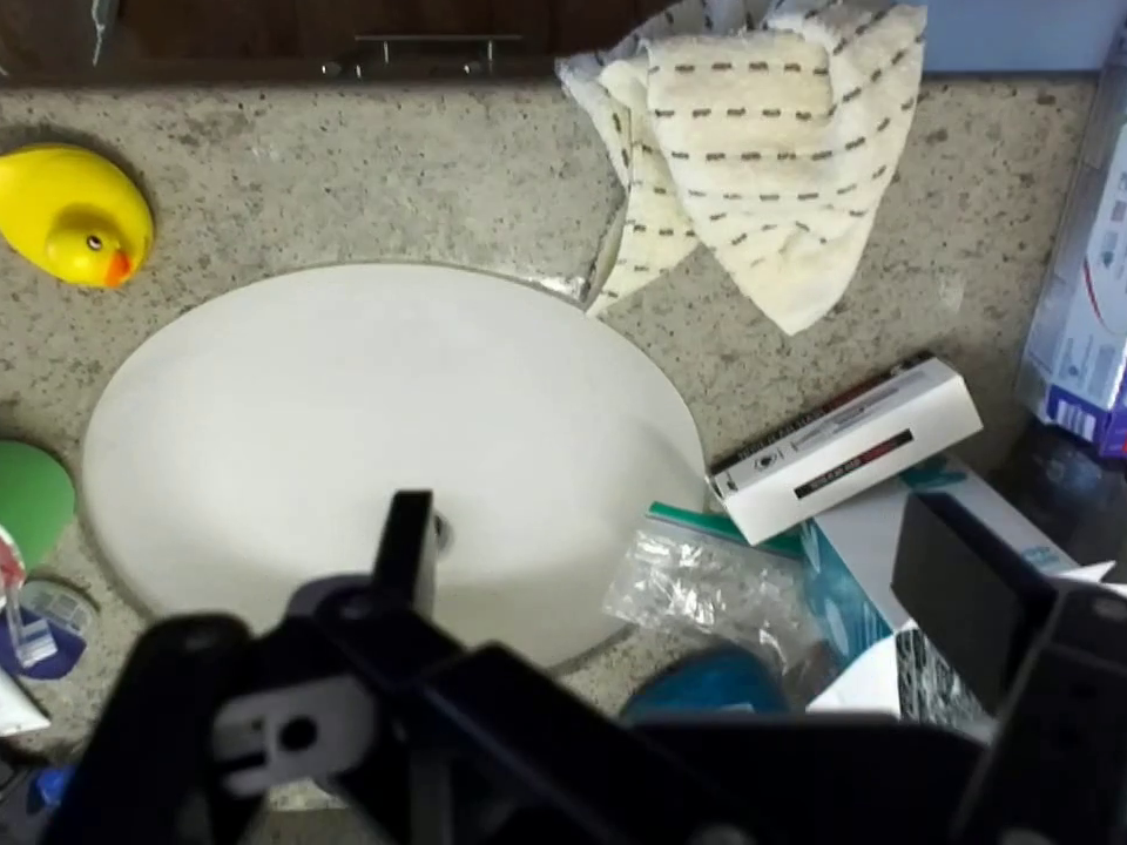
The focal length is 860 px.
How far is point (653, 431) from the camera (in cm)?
59.1
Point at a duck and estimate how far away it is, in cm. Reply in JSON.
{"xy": [65, 203], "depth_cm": 45.2}
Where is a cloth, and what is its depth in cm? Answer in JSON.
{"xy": [748, 113], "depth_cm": 44.8}
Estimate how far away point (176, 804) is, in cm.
8.1
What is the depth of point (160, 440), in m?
0.58
